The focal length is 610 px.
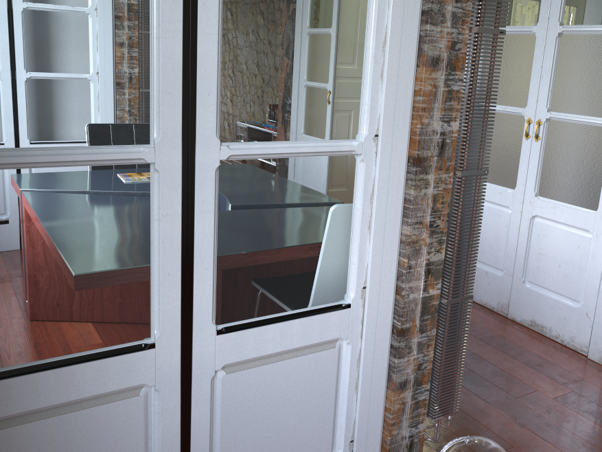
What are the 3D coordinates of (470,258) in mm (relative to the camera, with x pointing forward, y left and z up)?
(1841, -516, -99)

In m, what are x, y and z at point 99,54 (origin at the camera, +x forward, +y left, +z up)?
(1.20, 0.40, 0.34)

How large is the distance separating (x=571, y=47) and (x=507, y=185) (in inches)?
32.1

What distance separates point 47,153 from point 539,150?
265 cm

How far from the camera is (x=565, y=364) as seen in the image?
9.73ft

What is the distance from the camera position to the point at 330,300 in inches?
65.9

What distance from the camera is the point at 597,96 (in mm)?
2861

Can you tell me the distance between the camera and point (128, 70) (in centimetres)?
124

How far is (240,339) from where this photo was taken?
1535 millimetres

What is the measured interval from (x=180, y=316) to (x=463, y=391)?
1681mm

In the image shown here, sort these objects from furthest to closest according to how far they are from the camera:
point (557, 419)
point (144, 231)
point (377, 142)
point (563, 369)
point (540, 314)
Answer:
point (540, 314) > point (563, 369) > point (557, 419) > point (377, 142) > point (144, 231)

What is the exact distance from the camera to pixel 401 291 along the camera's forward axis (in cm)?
176

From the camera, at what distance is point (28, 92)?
3.80 feet

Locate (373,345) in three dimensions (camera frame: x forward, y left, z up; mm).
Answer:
(1765, -210, -343)

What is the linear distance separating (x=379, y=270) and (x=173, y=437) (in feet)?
2.24

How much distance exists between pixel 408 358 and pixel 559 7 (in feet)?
6.92

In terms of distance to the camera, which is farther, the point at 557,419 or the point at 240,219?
the point at 557,419

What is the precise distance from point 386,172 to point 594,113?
1784 millimetres

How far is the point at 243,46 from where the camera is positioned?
1.35 m

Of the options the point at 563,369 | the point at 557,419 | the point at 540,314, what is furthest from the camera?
the point at 540,314

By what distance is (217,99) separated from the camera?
1.34 meters

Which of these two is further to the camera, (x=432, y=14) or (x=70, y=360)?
(x=432, y=14)
